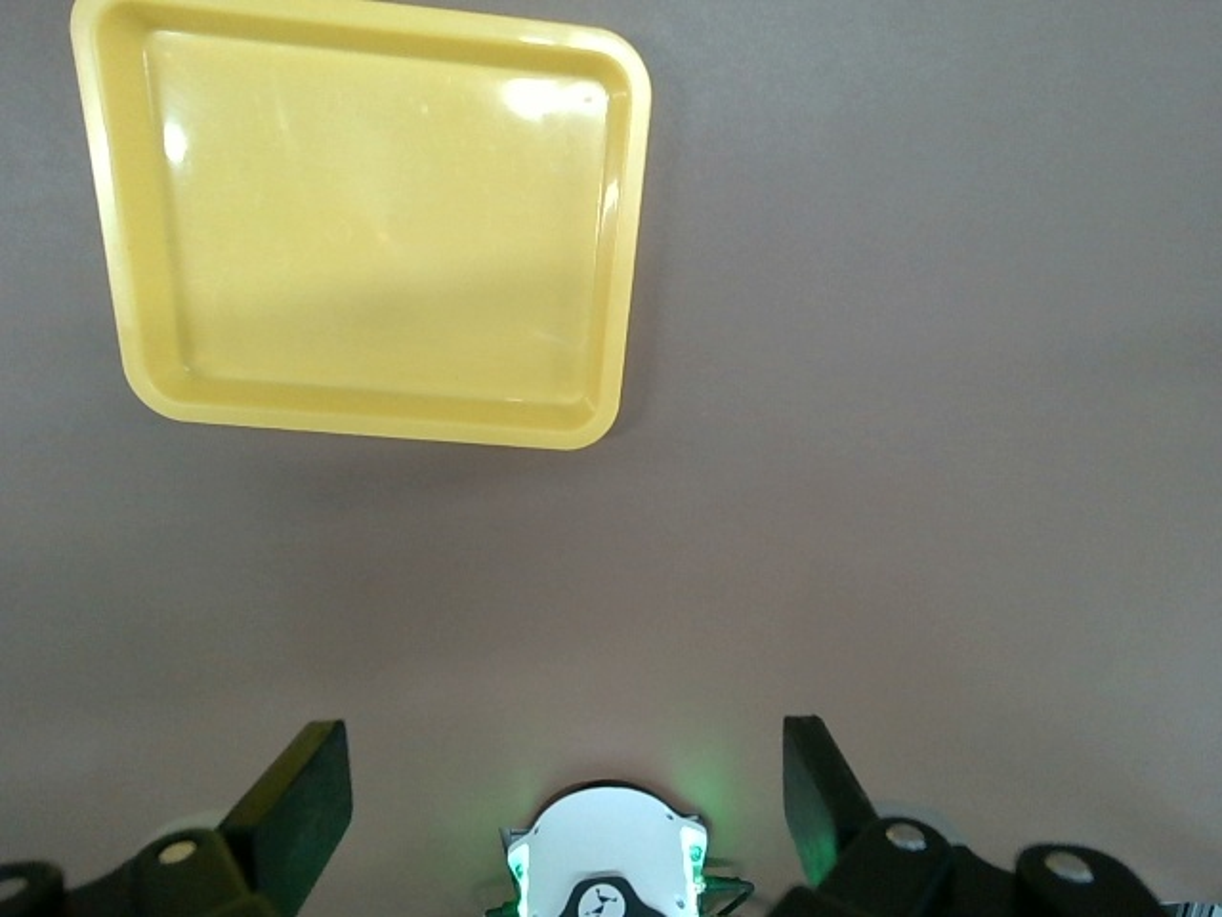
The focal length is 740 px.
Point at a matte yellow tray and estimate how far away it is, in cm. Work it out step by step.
Position in the image: (371, 205)
Edges: (98, 197), (635, 237)
Apparent size = √((635 - 98)² + (237 - 197)²) = 538 px
True size ≈ 33.1 cm
Depth = focal length × true size / apparent size = 740 × 33.1 / 538 = 45.5 cm
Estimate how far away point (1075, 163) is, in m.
0.488
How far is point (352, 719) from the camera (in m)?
0.635
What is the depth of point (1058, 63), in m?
0.466
